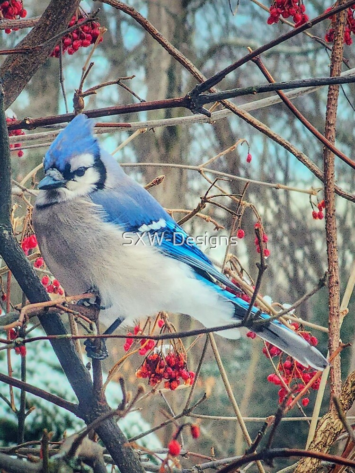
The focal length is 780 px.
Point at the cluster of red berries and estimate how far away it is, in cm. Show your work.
Position in the image: (291, 369)
Edge pixels: (290, 324), (304, 406)
Size in the image = √((304 − 290)² + (406 − 324)²) = 83 px
Actual size ≈ 6.5 cm
Distance from the camera = focal length × actual size ÷ size in the image = 780 × 6.5 ÷ 83 = 61.1 cm
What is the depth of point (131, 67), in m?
0.680
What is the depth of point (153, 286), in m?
0.560
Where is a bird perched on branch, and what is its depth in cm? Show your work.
Position in the image: (132, 247)
Edge pixels: (45, 178), (322, 367)
Size in the image = √((322 − 45)² + (367 − 178)²) = 335 px
Actual size ≈ 23.8 cm
Distance from the camera = focal length × actual size ÷ size in the image = 780 × 23.8 ÷ 335 = 55.4 cm
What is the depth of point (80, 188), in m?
0.542
